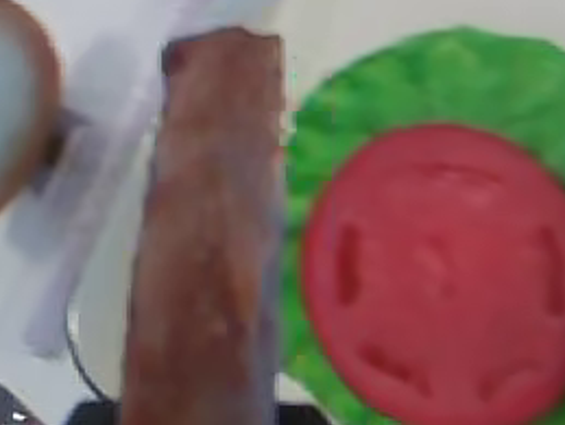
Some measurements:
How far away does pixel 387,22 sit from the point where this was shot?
34.4 cm
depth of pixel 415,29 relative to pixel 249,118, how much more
23.0 cm
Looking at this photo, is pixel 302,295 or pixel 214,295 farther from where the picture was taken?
Pixel 302,295
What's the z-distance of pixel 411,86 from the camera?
31.4 cm
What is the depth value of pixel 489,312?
28.4 cm
